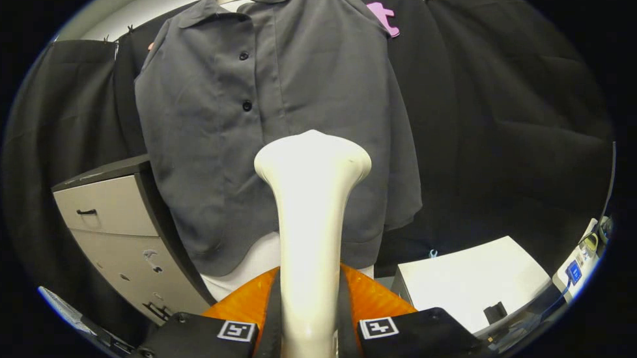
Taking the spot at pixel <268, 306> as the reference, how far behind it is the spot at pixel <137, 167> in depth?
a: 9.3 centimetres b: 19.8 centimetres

b

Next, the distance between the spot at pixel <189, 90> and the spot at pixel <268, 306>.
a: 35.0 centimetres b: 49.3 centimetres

a

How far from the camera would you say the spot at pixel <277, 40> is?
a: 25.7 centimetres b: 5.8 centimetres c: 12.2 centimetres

a

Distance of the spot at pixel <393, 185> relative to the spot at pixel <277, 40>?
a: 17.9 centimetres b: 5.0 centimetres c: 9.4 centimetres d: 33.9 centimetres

d

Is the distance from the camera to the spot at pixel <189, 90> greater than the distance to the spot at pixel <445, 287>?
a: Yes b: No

b

